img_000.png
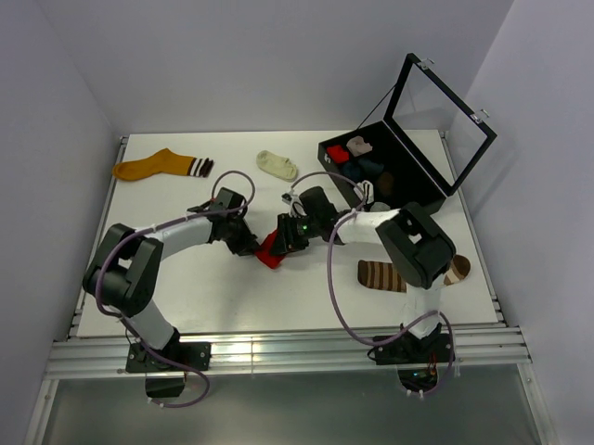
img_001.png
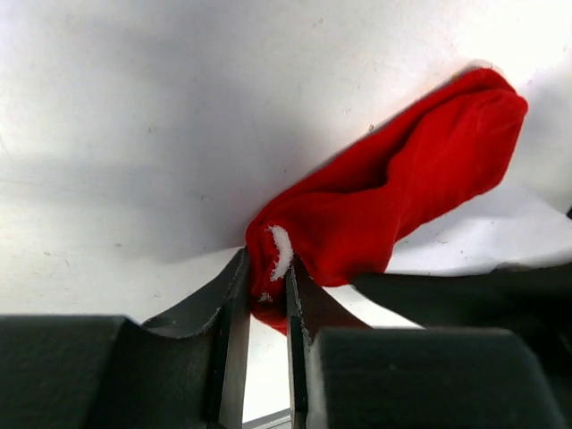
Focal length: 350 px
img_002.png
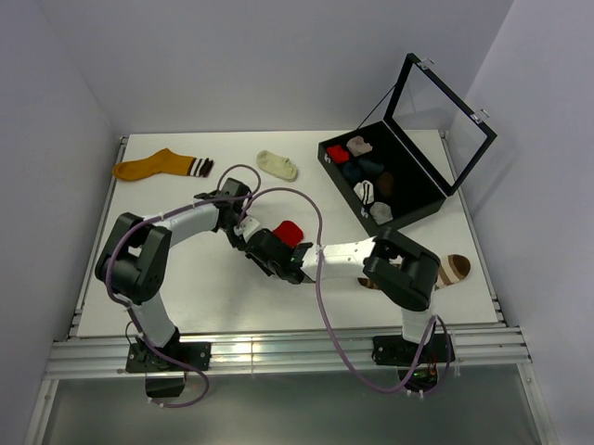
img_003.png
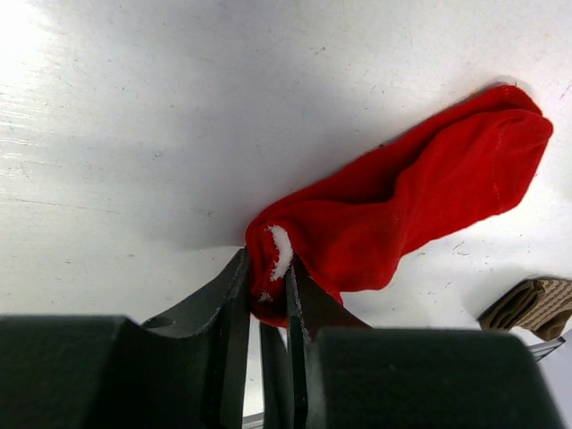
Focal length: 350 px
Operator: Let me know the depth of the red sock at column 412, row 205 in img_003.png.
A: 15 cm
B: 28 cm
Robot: A
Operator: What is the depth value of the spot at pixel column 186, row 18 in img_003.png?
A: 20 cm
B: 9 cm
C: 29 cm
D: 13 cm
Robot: B
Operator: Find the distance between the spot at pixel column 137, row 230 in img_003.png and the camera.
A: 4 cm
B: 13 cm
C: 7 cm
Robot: B
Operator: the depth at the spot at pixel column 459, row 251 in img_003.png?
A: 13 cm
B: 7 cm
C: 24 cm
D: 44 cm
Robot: C
